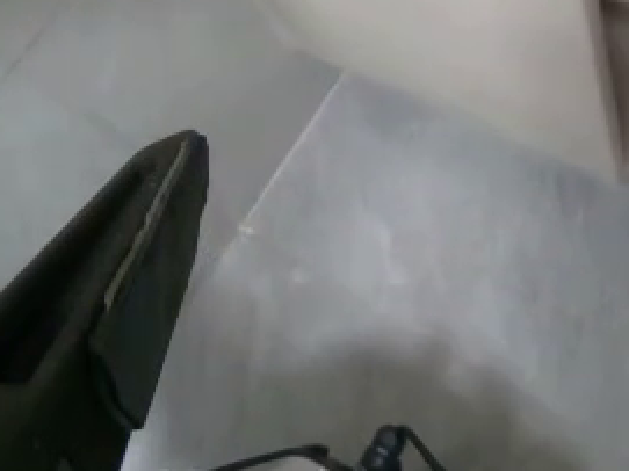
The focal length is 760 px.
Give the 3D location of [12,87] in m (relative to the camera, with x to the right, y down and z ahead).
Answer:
(-0.265, -0.135, 0.726)

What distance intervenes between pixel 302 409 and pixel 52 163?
356 millimetres

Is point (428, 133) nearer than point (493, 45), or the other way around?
point (493, 45)

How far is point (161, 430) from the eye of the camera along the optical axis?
911mm

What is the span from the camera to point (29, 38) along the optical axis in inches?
27.97

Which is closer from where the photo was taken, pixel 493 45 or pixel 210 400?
pixel 493 45

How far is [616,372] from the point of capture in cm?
71.7

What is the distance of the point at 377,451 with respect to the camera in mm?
691

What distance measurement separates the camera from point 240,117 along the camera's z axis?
3.053ft

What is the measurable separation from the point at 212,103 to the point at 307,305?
254 millimetres

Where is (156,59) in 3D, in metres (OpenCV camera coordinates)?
(-0.158, -0.183, 0.809)

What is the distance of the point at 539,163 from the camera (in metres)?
0.831

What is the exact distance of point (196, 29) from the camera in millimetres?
827

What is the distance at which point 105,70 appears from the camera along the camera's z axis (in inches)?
30.78

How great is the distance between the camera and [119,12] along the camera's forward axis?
0.751 meters

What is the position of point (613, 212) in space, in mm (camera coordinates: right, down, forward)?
(322, -24, 782)

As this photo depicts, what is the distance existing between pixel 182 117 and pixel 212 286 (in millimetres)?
208

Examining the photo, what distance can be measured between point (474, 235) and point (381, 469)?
0.900 feet

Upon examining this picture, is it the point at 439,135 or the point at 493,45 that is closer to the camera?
the point at 493,45

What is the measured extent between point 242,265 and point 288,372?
0.490 ft

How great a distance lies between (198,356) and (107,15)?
39.3 cm
